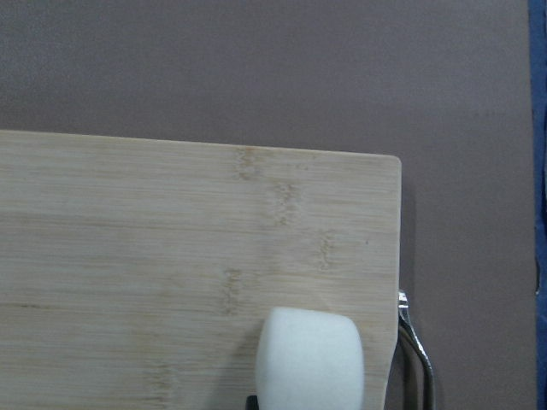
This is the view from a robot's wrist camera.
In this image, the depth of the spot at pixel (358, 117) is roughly 19.6 centimetres.
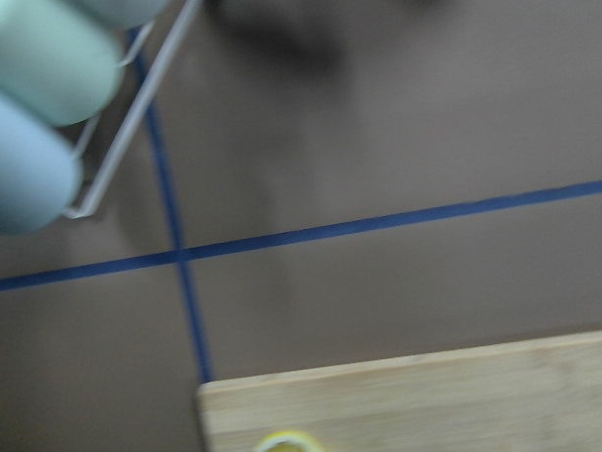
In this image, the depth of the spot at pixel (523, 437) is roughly 35.0 centimetres.
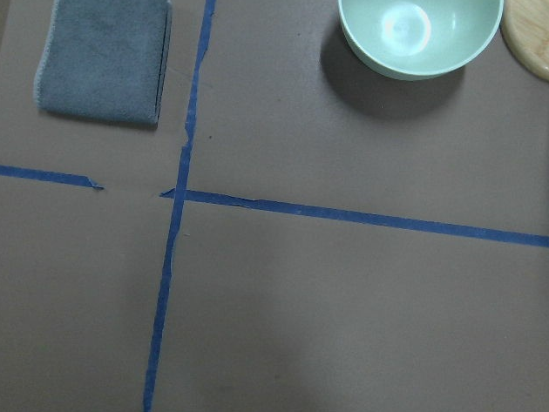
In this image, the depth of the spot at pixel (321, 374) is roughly 36.8 centimetres.
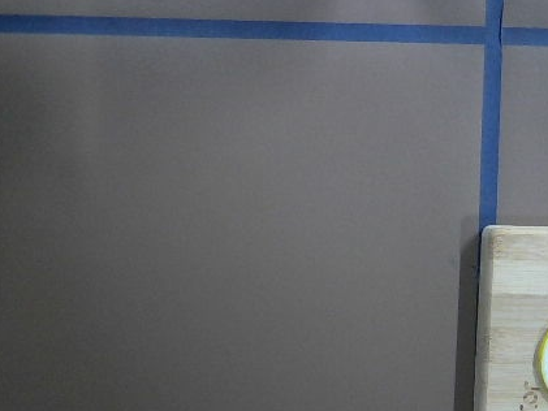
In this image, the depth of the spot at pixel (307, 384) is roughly 34.2 centimetres.
